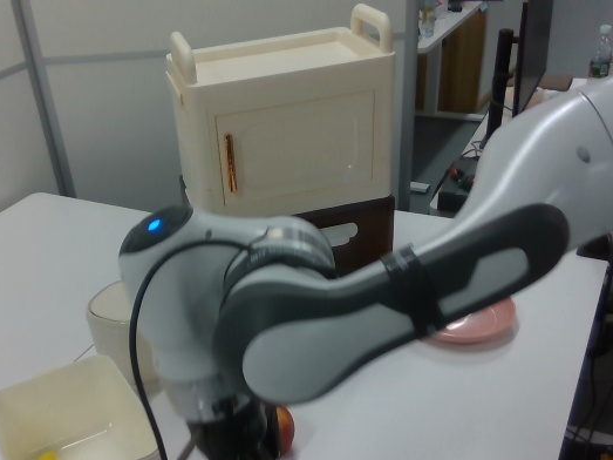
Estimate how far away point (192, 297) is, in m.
0.574
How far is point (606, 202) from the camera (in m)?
0.502
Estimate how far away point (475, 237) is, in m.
0.481
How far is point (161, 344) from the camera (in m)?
0.601
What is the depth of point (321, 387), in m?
0.513
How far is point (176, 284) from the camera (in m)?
0.566
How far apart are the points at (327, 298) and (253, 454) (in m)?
0.279
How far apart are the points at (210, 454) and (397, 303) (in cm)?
26.8
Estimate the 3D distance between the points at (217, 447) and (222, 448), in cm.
0.5
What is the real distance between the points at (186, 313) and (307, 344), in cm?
12.7
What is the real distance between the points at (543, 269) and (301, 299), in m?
0.170
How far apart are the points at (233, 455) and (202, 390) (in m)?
0.087
